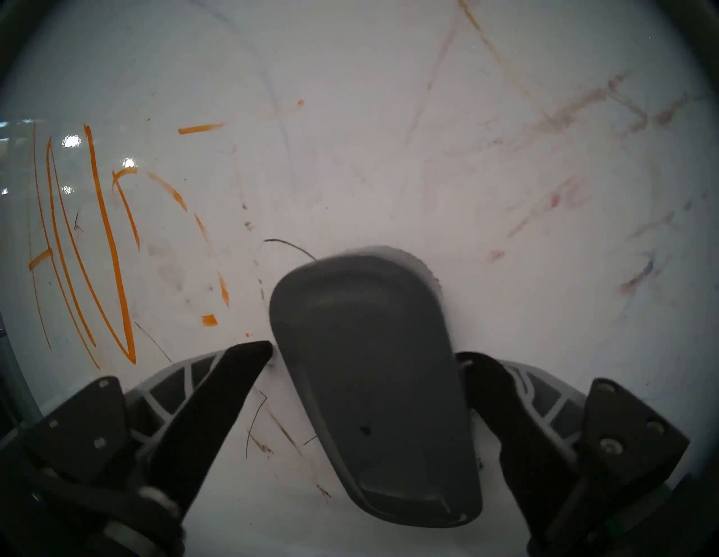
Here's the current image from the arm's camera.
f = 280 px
The eraser at 369,388 has a depth from the camera of 0.079 m.
Point 363,387 appears at a camera distance of 0.080 m.
Looking through the camera, point 228,391 is about 0.084 m away.
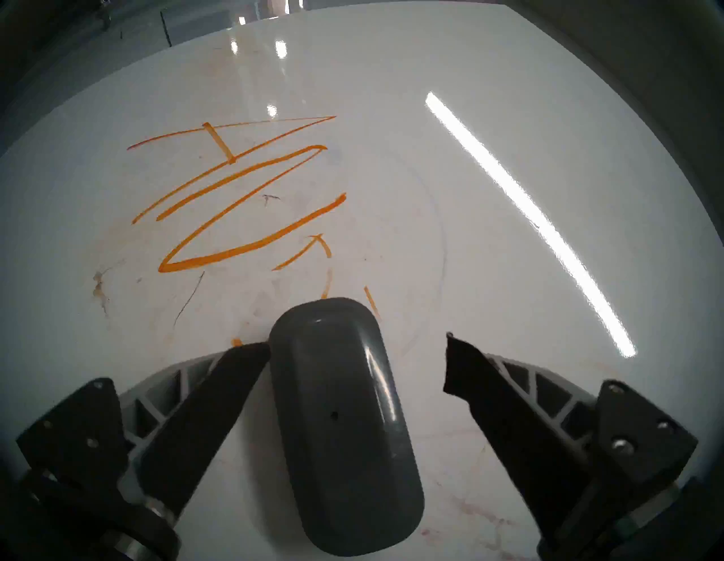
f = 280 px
The eraser at 340,412 has a depth from the camera of 0.125 m.
Point 256,250 appears at a camera distance of 0.177 m.
Looking through the camera, point 587,309 is about 0.187 m away.
